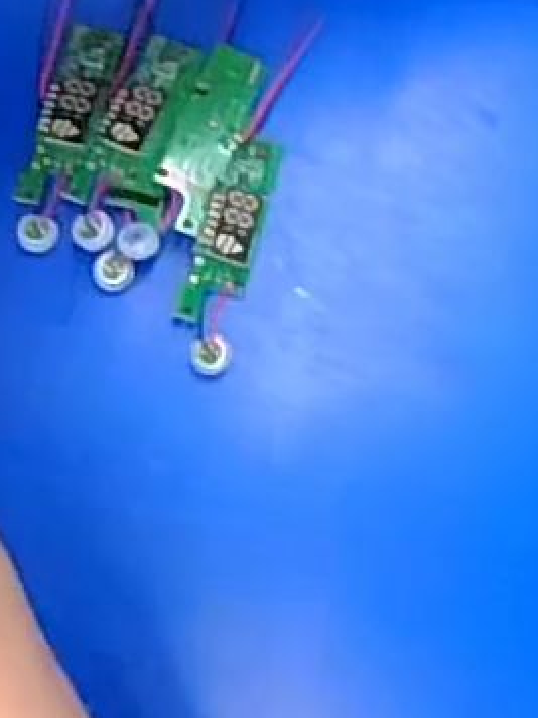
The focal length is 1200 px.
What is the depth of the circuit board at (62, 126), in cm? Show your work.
Edge pixels: (90, 26), (37, 206)
Physical size: about 4.0 cm
Size in pixels = sqrt((90 - 37)^2 + (206 - 26)^2) = 188 px
Depth = focal length * physical size / size in pixels = 1200 * 4.0 / 188 = 25.5 cm
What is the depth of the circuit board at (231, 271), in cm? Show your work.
Edge pixels: (259, 135), (198, 374)
Physical size: about 5.0 cm
Size in pixels = sqrt((259 - 198)^2 + (374 - 135)^2) = 247 px
Depth = focal length * physical size / size in pixels = 1200 * 5.0 / 247 = 24.3 cm
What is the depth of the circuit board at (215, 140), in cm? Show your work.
Edge pixels: (248, 54), (172, 228)
Physical size: about 4.0 cm
Size in pixels = sqrt((248 - 172)^2 + (228 - 54)^2) = 190 px
Depth = focal length * physical size / size in pixels = 1200 * 4.0 / 190 = 25.3 cm
